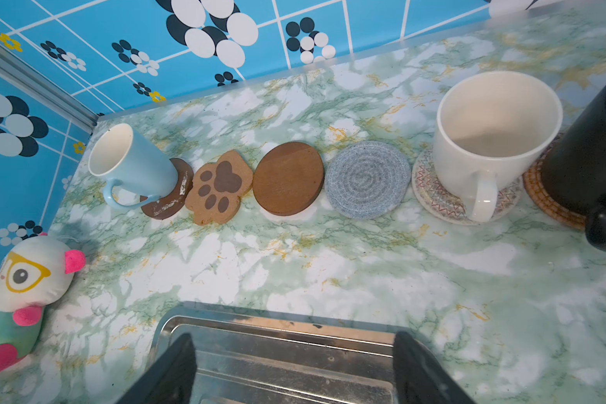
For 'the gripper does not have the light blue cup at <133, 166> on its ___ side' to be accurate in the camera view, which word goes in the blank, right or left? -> Right.
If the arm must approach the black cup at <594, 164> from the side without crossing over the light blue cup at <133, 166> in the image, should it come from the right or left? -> Right.
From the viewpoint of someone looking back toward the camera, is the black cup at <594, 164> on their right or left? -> Left.
